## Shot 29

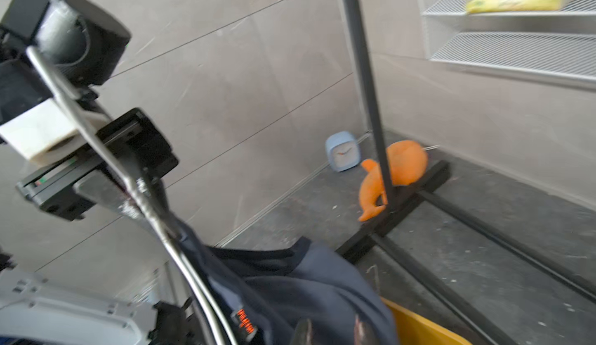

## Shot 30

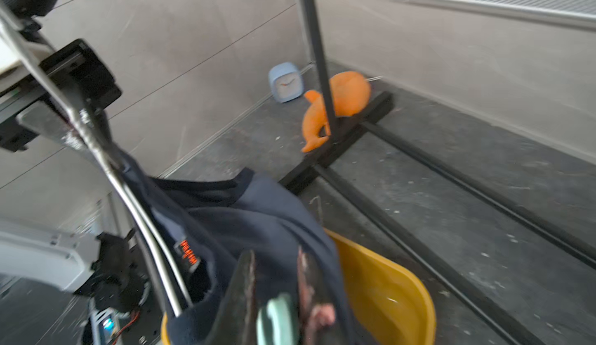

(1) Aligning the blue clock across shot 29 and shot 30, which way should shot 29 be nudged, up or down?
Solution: up
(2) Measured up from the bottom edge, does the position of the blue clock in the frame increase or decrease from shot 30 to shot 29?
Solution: decrease
